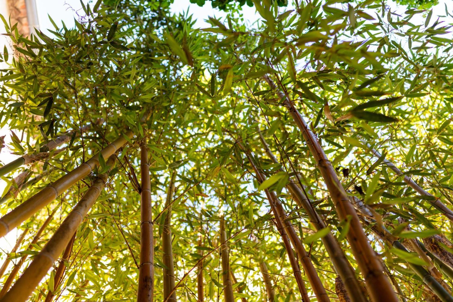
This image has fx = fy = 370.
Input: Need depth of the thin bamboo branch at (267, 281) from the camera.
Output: 167.4 in.
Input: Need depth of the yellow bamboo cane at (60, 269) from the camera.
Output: 137.3 in.
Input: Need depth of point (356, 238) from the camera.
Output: 79.6 in.
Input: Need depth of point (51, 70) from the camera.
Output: 144.7 in.
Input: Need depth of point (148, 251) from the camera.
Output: 120.4 in.
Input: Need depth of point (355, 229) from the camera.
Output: 80.3 in.
